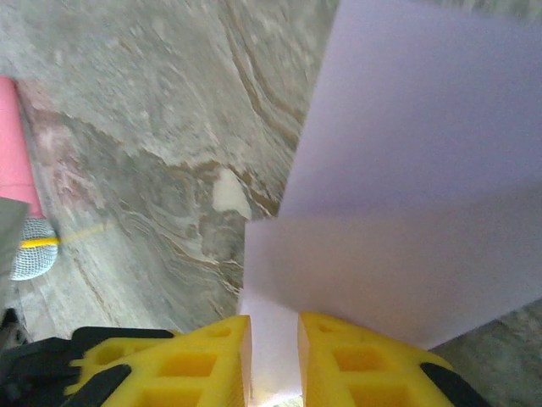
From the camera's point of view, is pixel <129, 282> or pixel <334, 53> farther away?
Pixel <129, 282>
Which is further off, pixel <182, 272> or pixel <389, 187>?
Pixel <182, 272>
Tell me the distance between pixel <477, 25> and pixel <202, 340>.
3 in
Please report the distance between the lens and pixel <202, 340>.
3 in
